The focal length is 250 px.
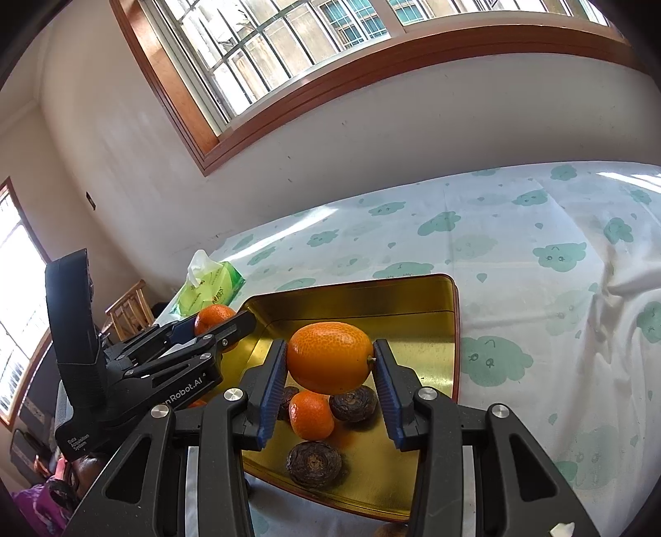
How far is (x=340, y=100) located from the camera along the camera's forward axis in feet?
1.577

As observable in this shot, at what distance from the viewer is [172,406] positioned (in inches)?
4.16

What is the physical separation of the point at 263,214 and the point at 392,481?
843mm

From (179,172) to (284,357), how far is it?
1060 millimetres

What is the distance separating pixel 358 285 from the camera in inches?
9.12

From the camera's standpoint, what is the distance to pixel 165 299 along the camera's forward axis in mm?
2172

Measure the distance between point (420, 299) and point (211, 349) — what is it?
0.172m

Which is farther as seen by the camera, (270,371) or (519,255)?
(519,255)

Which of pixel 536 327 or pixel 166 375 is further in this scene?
pixel 536 327

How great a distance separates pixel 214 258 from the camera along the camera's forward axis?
681 millimetres

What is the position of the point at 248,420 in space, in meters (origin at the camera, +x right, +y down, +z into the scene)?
(-0.026, 0.045, 0.070)

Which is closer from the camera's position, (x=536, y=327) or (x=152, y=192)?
(x=536, y=327)

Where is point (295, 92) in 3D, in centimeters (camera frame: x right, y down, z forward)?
(-8.2, -45.6, 48.7)

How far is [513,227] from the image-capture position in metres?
0.249

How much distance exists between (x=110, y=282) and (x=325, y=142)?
2.710 meters

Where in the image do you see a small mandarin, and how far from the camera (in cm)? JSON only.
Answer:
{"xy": [311, 415], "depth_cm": 16.3}

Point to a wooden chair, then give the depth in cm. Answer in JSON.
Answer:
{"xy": [130, 308], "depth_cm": 102.4}

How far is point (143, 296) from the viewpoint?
1.009 m

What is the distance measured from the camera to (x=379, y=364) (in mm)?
99
